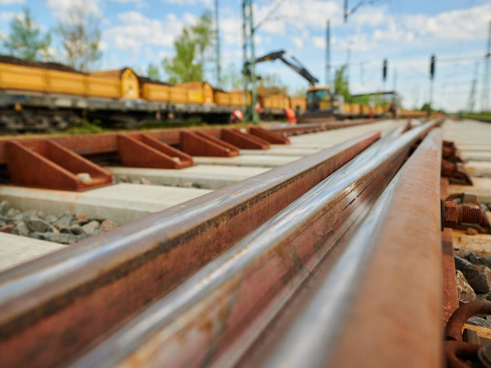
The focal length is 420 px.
> real length of the rusty metal bracket at pixel (52, 167)? Give it in feet.
1.2 feet
